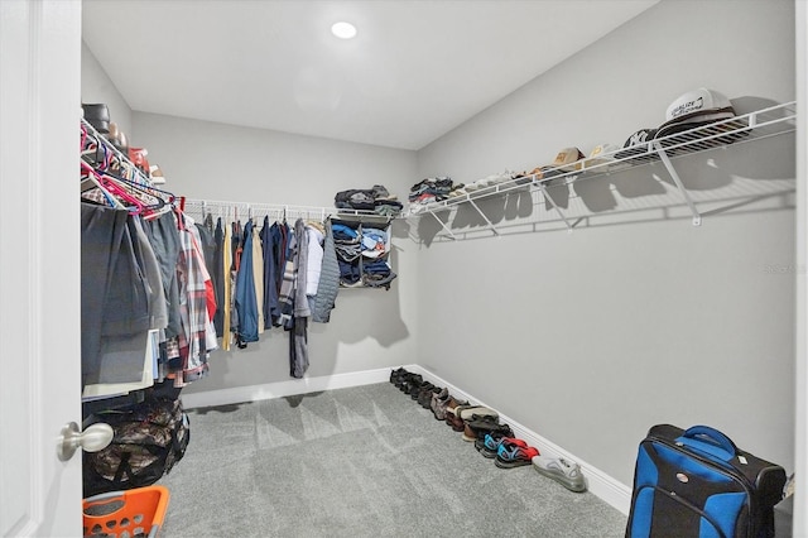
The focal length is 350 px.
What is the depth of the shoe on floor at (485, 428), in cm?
248.8
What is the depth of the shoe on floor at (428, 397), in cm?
313.8
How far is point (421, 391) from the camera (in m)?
3.31
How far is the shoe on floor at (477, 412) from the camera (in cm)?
268.4
